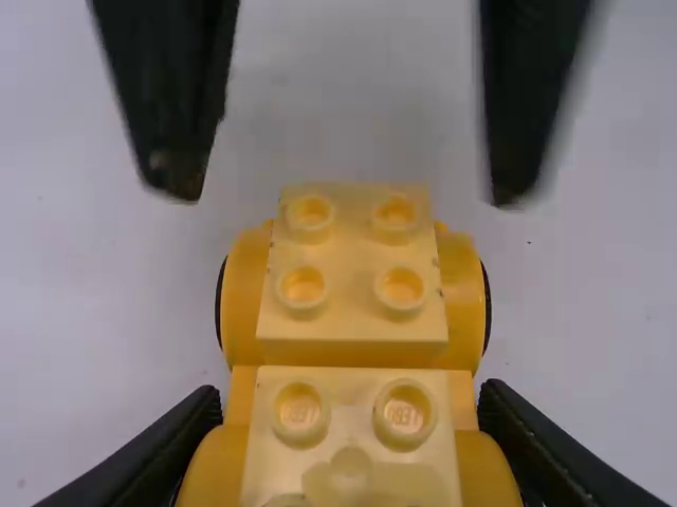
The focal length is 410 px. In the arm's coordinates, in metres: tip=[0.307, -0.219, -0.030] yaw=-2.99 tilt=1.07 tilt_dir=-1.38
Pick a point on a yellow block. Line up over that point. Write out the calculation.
Yellow block: at (340, 435)
Where the gripper would land: (349, 407)
Error right in the picture ≈ 0.001 m
Error up in the picture ≈ -0.012 m
Picture right, in the arm's axes = (cos(yaw), sin(yaw)) = (cos(-2.99), sin(-2.99)) = (-0.989, -0.151)
Picture up, in the arm's axes = (-sin(yaw), cos(yaw)) = (0.151, -0.989)
Move = error right × picture right + error up × picture up = 0.001 × (-0.989, -0.151) + (-0.012) × (0.151, -0.989) = (-0.003, 0.012) m
New position = tip + move = (0.307, -0.219) + (-0.003, 0.012) = (0.304, -0.207) m
Distance to move = √((-0.003)² + 0.012²) = 0.012 m
Lined up to begin with (within 0.02 m)? 0.012 < 0.02, so yes
